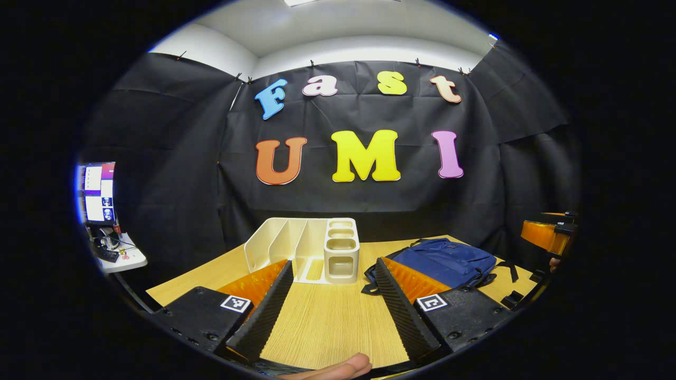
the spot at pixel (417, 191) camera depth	75.6 cm.
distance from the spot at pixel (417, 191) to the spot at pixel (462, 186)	25.8 cm.
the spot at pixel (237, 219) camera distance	84.1 cm.
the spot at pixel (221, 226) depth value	81.5 cm.
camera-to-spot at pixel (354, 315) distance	27.4 cm.
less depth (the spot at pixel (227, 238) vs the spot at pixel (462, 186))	The spot at pixel (462, 186).
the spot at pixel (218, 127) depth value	79.5 cm.
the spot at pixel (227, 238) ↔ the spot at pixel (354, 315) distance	90.3 cm.
